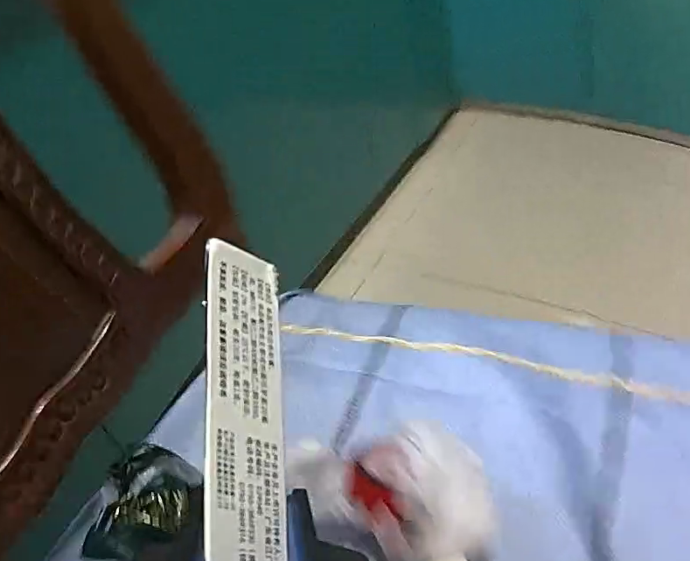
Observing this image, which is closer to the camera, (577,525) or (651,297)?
(577,525)

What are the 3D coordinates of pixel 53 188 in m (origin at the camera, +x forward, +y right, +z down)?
(0.260, -0.154, -0.055)

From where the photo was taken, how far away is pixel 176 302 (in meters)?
0.337

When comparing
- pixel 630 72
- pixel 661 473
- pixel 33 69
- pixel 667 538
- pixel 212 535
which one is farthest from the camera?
pixel 630 72

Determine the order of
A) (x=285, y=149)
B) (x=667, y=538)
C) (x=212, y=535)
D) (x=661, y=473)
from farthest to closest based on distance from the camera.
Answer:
(x=285, y=149) > (x=661, y=473) > (x=667, y=538) > (x=212, y=535)

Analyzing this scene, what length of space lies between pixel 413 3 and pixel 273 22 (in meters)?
0.626

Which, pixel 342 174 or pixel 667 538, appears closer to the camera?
pixel 667 538

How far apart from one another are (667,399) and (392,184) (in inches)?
43.71

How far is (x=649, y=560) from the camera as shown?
0.217m

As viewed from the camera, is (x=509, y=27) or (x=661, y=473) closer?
(x=661, y=473)

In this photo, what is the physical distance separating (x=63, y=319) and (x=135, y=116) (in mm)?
143

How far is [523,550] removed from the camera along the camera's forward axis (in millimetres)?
239

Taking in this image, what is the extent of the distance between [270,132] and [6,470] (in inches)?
30.06

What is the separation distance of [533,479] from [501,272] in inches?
33.41

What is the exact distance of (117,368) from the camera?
0.956 feet

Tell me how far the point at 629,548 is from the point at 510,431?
10.0cm

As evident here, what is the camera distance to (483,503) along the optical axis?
225 millimetres

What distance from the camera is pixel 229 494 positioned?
98mm

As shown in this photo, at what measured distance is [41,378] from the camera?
25.2 centimetres

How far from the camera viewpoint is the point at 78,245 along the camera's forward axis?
276 mm

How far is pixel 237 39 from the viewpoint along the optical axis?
78.3 cm

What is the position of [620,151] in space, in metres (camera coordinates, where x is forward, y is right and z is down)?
(1.398, 0.807, -0.397)

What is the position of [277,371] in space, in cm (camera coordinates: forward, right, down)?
(12.4, -1.6, 2.1)
